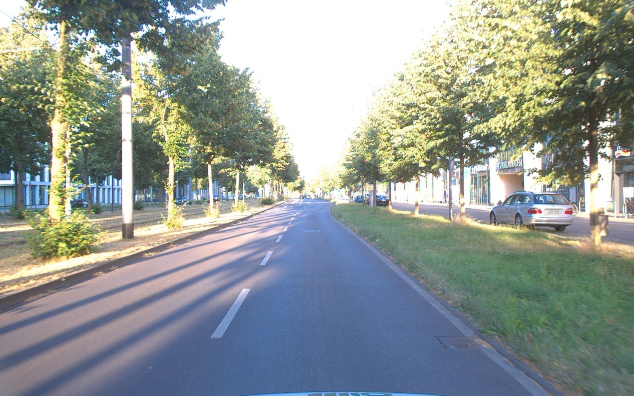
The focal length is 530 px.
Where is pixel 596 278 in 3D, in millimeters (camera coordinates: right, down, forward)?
(4232, 1237, 8236)

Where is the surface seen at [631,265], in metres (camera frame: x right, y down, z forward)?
(5.65, 1.23, 9.72)

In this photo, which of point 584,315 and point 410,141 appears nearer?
point 584,315

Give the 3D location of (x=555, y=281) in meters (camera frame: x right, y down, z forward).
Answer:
(3.88, 1.37, 8.85)

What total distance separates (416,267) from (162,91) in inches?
580

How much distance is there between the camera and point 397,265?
1219 cm

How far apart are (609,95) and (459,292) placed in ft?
16.8

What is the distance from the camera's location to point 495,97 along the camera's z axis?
1153cm

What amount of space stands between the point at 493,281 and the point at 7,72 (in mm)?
29456

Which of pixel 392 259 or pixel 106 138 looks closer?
pixel 392 259

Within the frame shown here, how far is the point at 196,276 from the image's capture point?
1062 centimetres

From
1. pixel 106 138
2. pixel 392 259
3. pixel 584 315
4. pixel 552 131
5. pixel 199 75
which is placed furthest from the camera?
pixel 106 138

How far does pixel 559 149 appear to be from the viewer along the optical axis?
539 inches

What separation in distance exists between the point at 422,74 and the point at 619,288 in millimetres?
14607

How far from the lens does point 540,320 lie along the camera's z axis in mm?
6000

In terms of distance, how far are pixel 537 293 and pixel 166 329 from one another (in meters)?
5.07

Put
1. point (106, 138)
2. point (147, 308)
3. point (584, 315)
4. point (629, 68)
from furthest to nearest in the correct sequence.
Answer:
point (106, 138), point (629, 68), point (147, 308), point (584, 315)

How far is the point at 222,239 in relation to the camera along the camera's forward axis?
770 inches

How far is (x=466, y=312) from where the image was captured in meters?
7.11

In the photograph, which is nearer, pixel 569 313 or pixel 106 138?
pixel 569 313

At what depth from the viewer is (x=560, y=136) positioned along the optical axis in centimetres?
1246

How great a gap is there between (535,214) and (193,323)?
15.8 meters

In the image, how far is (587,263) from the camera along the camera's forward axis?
912cm
